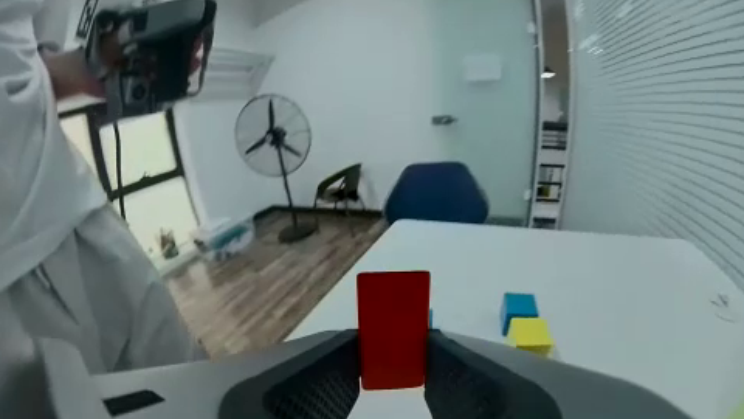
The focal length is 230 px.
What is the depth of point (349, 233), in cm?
238.4
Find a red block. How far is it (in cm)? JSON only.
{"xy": [396, 326], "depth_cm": 9.9}
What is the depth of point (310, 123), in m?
2.397
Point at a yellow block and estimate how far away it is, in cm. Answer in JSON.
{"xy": [527, 334], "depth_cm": 16.3}
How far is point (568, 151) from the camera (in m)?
0.914
